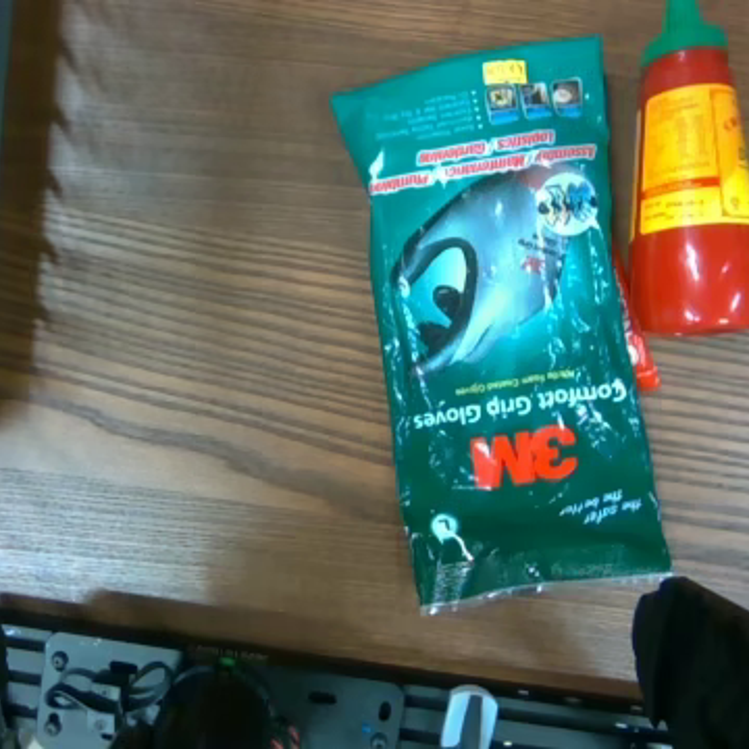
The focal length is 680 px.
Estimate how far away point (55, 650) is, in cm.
36.4
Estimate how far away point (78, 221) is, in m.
0.381
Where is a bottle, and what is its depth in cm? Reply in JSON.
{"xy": [695, 246], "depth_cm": 32.4}
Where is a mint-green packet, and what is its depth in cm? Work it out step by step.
Position in the image: (479, 136)
Edge pixels: (464, 56), (546, 582)
Size in pixels = sqrt((546 - 464)**2 + (582 - 56)**2) = 532 px
Physical size ~ 28.2 cm
Depth = focal length * physical size / size in pixels = 680 * 28.2 / 532 = 36.0 cm
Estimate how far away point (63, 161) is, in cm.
37.9
